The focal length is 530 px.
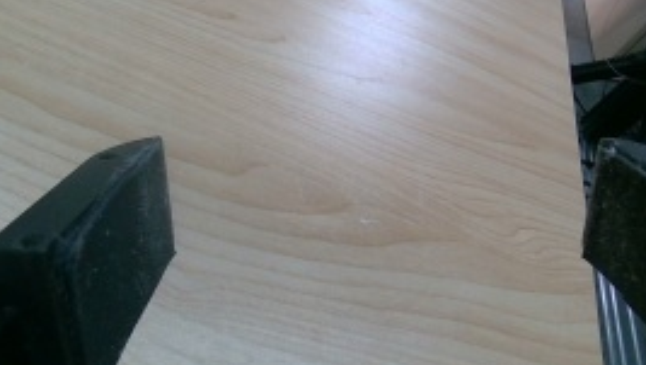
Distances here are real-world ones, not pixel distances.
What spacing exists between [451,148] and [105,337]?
281 mm

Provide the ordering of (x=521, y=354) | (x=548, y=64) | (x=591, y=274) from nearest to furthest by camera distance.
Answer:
1. (x=521, y=354)
2. (x=591, y=274)
3. (x=548, y=64)

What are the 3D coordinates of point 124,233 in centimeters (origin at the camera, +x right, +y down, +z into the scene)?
(-2.9, 0.7, 8.1)

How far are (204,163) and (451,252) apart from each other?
0.460 feet

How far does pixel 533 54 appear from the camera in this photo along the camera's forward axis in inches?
16.30

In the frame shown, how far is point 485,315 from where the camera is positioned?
27.2 cm

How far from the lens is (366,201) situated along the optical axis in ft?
0.95

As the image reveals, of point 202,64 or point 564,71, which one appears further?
point 564,71

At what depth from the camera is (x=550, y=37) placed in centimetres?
43.6

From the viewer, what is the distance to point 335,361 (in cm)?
23.8

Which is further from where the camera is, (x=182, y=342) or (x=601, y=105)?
(x=601, y=105)

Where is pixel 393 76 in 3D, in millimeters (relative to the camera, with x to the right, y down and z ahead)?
(48, -72, 352)

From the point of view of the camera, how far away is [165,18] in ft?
1.06

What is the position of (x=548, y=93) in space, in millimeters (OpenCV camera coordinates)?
(173, -69, 391)

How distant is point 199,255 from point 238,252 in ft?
0.06

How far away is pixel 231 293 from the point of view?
0.796 ft

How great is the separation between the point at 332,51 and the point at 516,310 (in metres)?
0.20

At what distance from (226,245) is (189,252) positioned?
17mm

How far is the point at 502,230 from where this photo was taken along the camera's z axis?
0.30 meters

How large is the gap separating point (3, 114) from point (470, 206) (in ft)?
0.82

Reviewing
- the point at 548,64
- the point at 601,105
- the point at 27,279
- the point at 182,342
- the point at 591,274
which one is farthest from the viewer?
the point at 601,105

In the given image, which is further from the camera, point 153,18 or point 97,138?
point 153,18

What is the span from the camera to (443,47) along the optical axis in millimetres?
387
